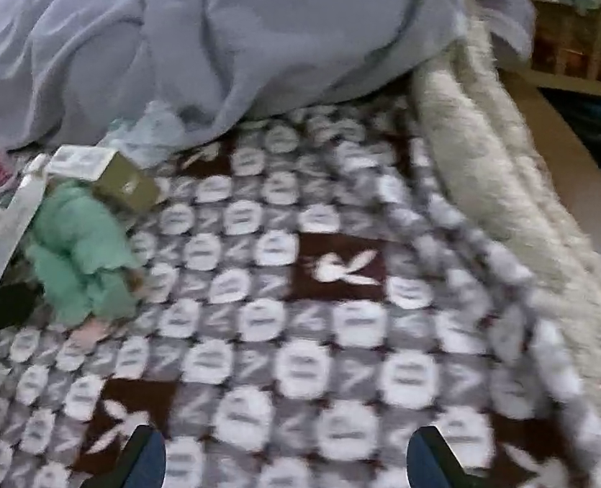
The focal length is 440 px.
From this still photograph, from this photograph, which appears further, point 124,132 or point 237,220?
point 124,132

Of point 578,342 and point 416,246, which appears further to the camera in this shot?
point 416,246

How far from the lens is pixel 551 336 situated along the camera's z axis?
14.5cm

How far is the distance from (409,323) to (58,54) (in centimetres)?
34.7

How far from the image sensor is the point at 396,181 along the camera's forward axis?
0.266 metres

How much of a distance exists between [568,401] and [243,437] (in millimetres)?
130

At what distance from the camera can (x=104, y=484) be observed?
0.258 ft

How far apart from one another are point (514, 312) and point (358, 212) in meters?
0.123

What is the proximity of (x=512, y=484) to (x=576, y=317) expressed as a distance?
0.072 metres

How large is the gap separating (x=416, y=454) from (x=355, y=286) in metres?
0.129

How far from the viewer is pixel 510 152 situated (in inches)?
8.88

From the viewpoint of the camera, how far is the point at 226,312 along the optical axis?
22.8 cm

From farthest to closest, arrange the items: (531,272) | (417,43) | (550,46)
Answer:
(550,46) → (417,43) → (531,272)

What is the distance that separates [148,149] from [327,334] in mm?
213

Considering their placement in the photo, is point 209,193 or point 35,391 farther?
point 209,193

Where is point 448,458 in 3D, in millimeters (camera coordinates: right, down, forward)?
(35, 48, 90)

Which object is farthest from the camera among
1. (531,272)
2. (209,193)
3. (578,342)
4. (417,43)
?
(209,193)

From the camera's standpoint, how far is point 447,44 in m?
0.267

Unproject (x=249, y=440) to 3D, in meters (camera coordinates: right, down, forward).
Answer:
(-0.021, 0.081, 0.170)

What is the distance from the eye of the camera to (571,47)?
0.795 metres

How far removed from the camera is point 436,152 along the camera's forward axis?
253 mm

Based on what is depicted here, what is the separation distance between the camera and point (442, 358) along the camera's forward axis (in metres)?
0.183

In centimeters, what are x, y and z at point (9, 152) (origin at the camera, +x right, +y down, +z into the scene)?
(-37.2, -13.6, 48.2)
